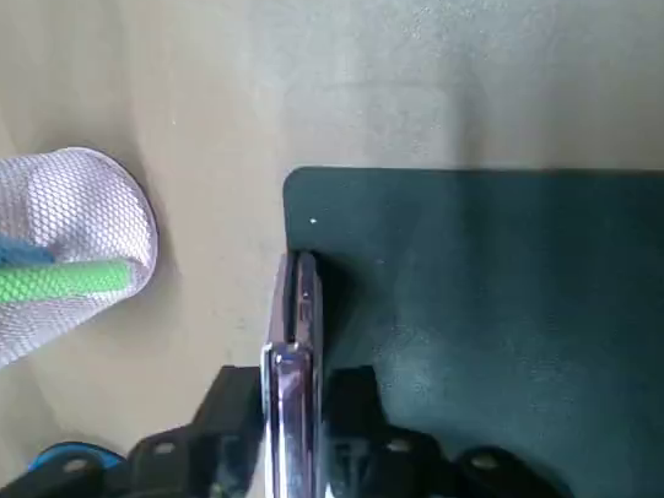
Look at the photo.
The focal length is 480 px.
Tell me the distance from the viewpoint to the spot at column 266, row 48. 187 millimeters
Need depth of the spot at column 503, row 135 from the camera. 171 millimeters
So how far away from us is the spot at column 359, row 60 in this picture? 178 millimeters
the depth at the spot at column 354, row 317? 213 millimeters
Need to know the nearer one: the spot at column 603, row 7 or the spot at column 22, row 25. The spot at column 603, row 7
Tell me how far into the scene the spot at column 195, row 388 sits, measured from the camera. 258 millimeters
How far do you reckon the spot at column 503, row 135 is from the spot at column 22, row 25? 223 millimeters
